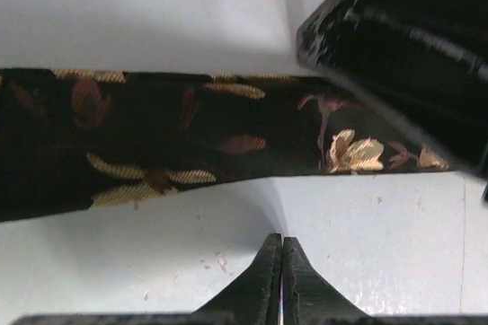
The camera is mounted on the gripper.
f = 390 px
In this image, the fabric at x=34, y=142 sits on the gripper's left.
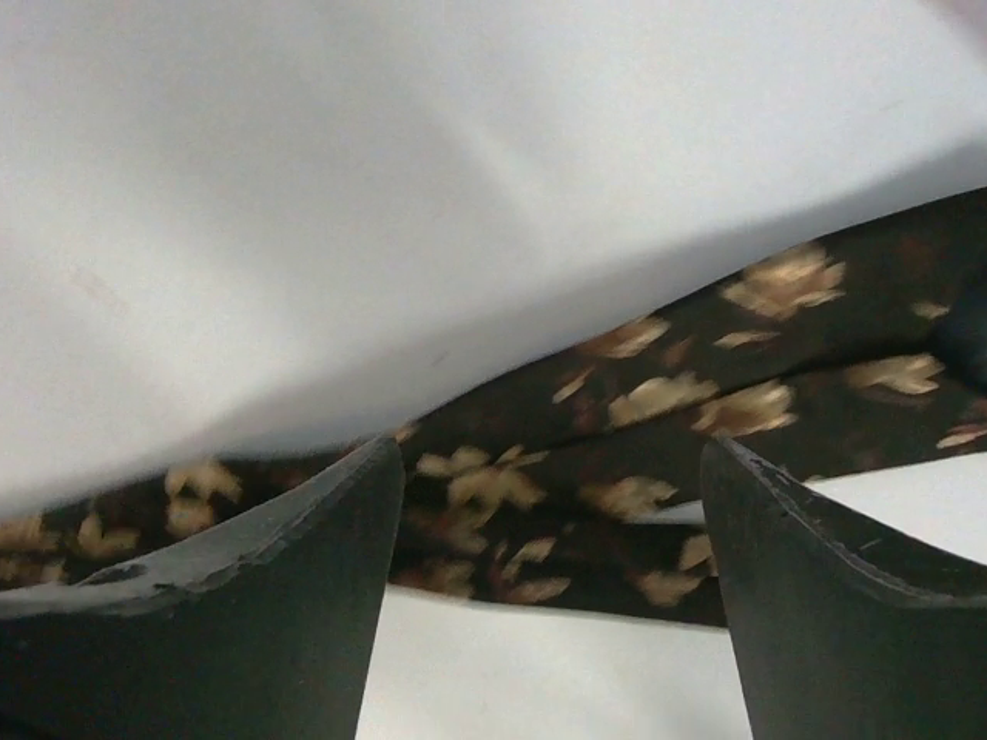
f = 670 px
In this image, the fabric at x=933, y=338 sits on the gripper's right.
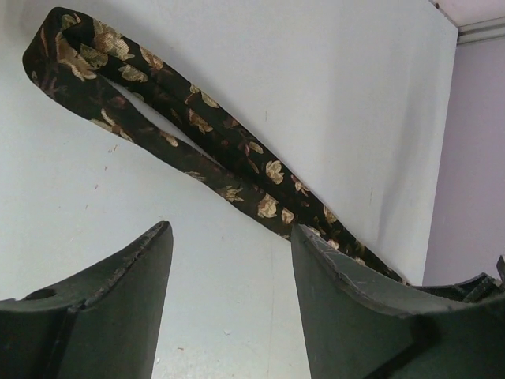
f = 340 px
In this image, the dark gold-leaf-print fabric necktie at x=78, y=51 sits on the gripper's left.
